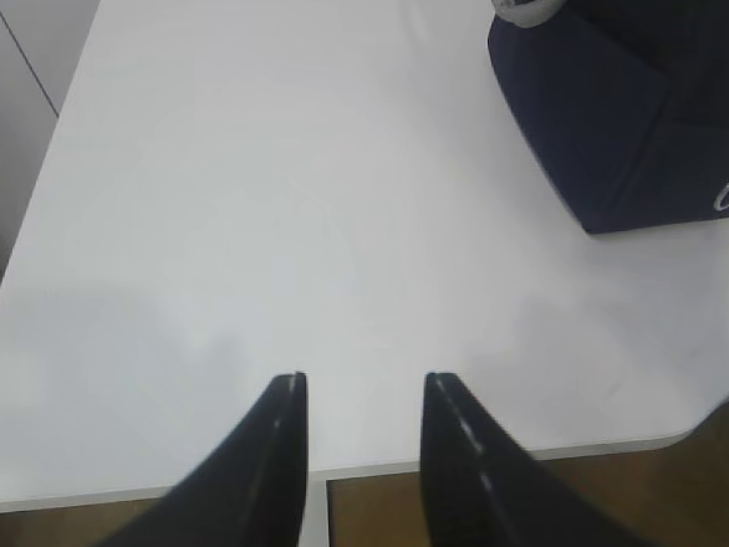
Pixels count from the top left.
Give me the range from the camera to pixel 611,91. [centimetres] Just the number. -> 34.0
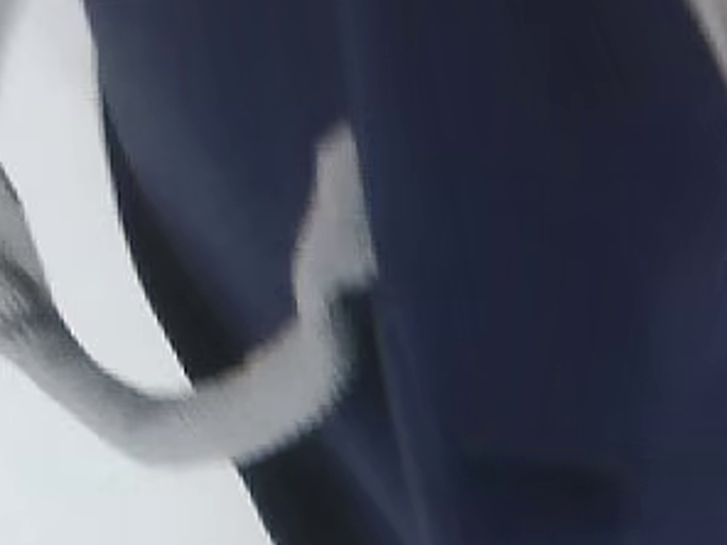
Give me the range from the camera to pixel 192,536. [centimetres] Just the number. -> 38.2
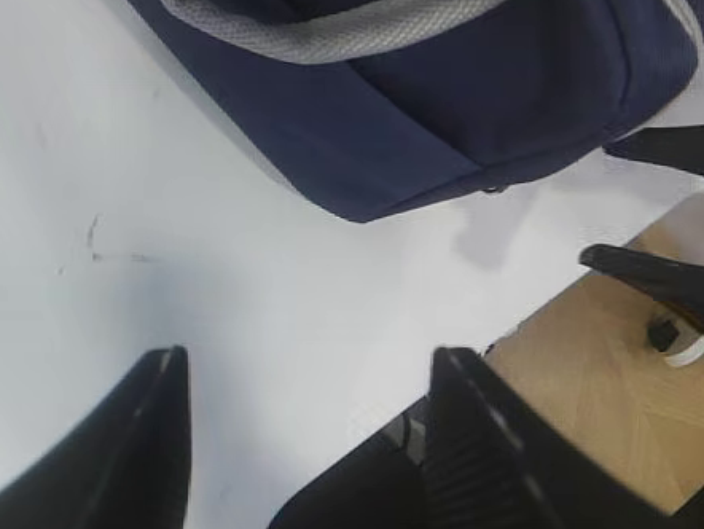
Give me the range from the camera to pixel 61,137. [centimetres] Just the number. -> 34.8
